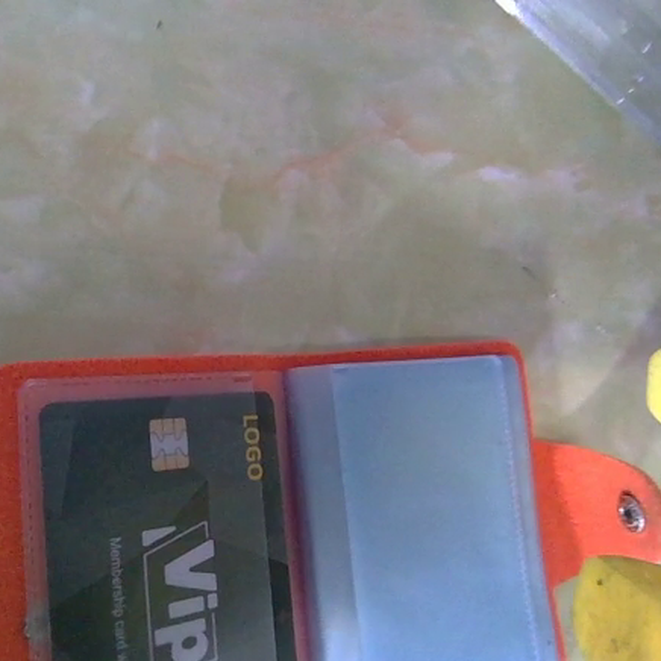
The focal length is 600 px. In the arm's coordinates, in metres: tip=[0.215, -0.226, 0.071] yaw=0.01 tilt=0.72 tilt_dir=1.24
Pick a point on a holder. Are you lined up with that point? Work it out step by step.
Holder: at (164, 370)
Going straight down, the gripper lands at: (227, 524)
Error right in the picture: about -0.015 m
Error up in the picture: about 0.033 m
Picture right, in the arm's axes = (cos(yaw), sin(yaw)) = (cos(0.01), sin(0.01)) = (1.000, 0.010)
Picture up, in the arm's axes = (-sin(yaw), cos(yaw)) = (-0.010, 1.000)
Move = error right * picture right + error up * picture up = -0.015 * (1.000, 0.010) + 0.033 * (-0.010, 1.000) = (-0.015, 0.033) m
New position = tip + move = (0.215, -0.226) + (-0.015, 0.033) = (0.200, -0.193) m
Distance to move = sqrt((-0.015)^2 + 0.033^2) = 0.036 m
Lined up (within 0.02 m)? 0.036 >= 0.02, so no
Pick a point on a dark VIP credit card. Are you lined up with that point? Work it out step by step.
Dark VIP credit card: at (164, 578)
Going straight down, the gripper lands at: (227, 524)
Error right in the picture: about -0.013 m
Error up in the picture: about -0.011 m
Picture right, in the arm's axes = (cos(yaw), sin(yaw)) = (cos(0.01), sin(0.01)) = (1.000, 0.010)
Picture up, in the arm's axes = (-sin(yaw), cos(yaw)) = (-0.010, 1.000)
Move = error right * picture right + error up * picture up = -0.013 * (1.000, 0.010) + (-0.011) * (-0.010, 1.000) = (-0.013, -0.011) m
New position = tip + move = (0.215, -0.226) + (-0.013, -0.011) = (0.202, -0.237) m
Distance to move = sqrt((-0.013)^2 + (-0.011)^2) = 0.017 m
Lined up (within 0.02 m)? 0.017 < 0.02, so yes
